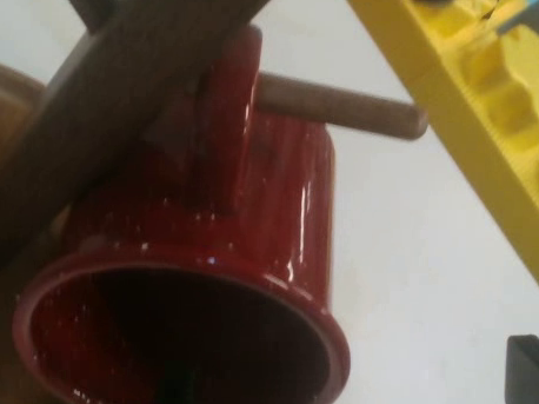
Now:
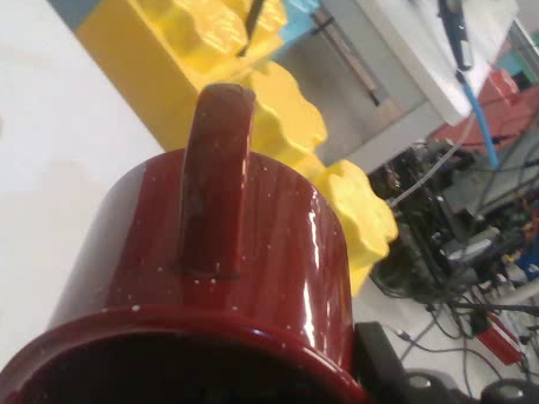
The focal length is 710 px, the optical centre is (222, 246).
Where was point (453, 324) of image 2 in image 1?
out of view
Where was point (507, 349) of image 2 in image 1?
out of view
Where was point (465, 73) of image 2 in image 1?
out of view
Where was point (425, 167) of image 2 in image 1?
out of view
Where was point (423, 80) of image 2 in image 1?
out of view
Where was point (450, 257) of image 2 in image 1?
out of view
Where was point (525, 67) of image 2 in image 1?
out of view
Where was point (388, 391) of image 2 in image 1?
on the gripper
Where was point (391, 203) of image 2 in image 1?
out of view
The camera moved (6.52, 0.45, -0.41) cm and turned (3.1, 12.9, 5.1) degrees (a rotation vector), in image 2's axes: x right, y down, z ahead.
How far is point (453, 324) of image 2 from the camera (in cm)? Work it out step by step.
Same point in image 1: out of view, so can't triangulate
Depth by eye ~ 207.4 cm
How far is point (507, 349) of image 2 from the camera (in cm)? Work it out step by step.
Same point in image 1: out of view, so can't triangulate
Depth by eye ~ 216.7 cm
